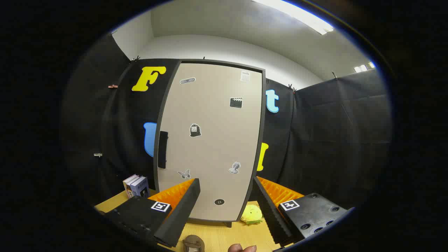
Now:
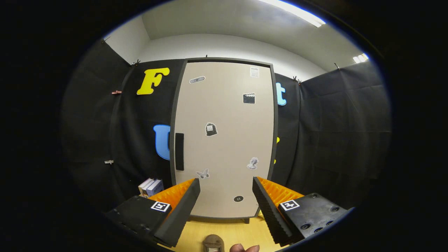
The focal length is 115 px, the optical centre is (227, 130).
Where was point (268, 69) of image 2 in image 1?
[260, 74]
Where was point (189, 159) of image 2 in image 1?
[171, 158]
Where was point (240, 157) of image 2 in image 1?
[222, 160]
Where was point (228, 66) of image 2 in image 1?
[219, 69]
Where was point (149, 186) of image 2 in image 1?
[133, 182]
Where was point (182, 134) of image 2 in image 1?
[166, 133]
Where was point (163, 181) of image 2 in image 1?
[148, 178]
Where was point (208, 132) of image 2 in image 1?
[191, 133]
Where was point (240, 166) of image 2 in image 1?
[221, 169]
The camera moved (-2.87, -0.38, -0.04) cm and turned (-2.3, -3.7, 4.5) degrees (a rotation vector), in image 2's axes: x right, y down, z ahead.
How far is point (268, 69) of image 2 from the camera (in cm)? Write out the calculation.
Same point in image 1: (260, 74)
Lens distortion: too large to triangulate
Depth ≈ 37.9 cm
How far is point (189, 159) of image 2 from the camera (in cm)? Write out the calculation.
Same point in image 1: (171, 158)
Lens distortion: too large to triangulate
Depth ≈ 37.3 cm
